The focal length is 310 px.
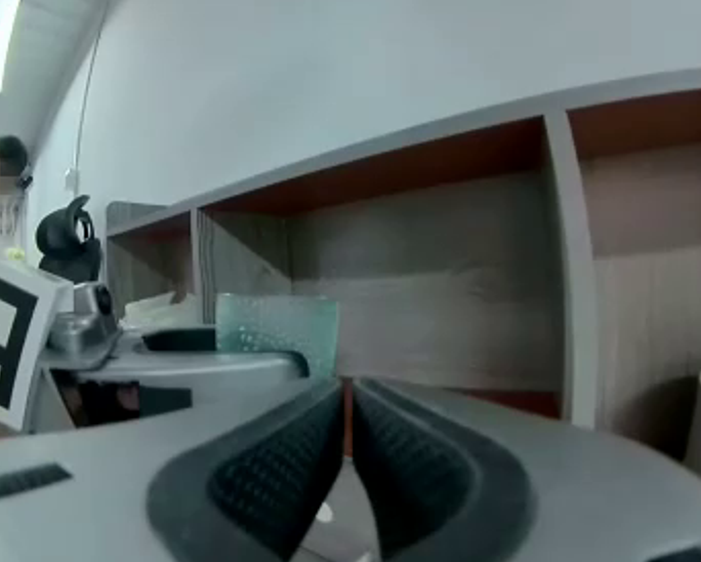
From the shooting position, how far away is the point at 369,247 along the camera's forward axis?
1.104 feet

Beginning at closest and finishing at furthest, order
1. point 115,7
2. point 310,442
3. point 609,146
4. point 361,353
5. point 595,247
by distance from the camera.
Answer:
point 310,442
point 609,146
point 595,247
point 361,353
point 115,7

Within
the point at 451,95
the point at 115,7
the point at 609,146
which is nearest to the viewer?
the point at 609,146

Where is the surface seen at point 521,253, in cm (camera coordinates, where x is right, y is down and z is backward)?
(15.4, -2.1, -25.9)

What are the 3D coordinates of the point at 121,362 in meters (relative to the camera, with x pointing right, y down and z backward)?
(-0.103, 0.040, -0.123)

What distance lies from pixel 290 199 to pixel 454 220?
0.533ft

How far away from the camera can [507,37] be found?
0.23m

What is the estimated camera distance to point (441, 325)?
30.5 centimetres

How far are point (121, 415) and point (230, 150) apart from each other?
17.02 inches

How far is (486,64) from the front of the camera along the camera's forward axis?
24.8 cm

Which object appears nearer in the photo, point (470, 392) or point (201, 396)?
point (201, 396)

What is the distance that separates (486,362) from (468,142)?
20.8 cm

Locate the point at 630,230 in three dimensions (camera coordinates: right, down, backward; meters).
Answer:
(0.235, -0.033, -0.208)

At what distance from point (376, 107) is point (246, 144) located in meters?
0.22

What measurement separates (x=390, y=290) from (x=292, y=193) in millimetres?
144

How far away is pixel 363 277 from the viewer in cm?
34.4

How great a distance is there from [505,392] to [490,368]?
0.03m

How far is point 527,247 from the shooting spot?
0.26 meters

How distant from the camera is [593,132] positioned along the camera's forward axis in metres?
0.15

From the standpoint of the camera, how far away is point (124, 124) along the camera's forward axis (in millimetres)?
712

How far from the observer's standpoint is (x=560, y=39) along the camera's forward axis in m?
0.21

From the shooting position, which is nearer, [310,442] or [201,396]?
[310,442]

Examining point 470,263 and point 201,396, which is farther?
point 470,263
